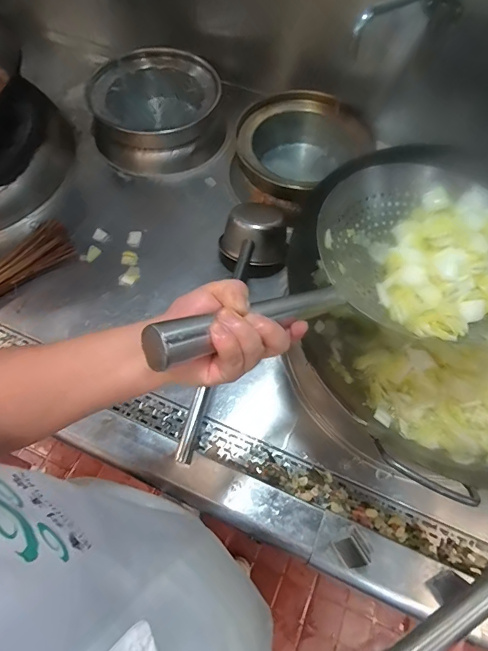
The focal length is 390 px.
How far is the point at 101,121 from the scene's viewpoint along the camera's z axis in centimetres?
92.4

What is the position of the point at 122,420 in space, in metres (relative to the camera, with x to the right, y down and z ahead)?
(-0.207, 0.161, 0.674)

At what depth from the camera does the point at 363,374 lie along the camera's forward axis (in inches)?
22.54

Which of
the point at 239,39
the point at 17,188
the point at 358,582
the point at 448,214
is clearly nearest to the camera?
the point at 448,214

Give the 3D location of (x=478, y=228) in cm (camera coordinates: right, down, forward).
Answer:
(30.7, -12.6, 48.9)

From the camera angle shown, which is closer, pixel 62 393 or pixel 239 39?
pixel 62 393

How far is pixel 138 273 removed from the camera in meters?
0.880

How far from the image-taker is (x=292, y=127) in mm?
957

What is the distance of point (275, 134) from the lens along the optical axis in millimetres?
971

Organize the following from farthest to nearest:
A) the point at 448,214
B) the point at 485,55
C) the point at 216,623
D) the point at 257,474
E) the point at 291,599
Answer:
the point at 291,599 > the point at 485,55 > the point at 257,474 > the point at 448,214 > the point at 216,623

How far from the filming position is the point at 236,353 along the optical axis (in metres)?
0.309

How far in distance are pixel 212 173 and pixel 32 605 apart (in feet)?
3.239

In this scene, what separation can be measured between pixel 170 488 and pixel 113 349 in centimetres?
38.1

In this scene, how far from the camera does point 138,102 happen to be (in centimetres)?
93.9

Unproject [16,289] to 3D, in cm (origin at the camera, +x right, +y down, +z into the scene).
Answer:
(-49.0, -7.8, 84.6)

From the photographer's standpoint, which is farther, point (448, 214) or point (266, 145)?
point (266, 145)

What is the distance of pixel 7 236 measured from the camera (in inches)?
36.24

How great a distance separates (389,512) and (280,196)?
0.689 m

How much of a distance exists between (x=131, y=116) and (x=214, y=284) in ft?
2.627

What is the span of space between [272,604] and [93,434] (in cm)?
92.7

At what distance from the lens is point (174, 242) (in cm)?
91.0

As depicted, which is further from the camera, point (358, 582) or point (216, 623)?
point (358, 582)
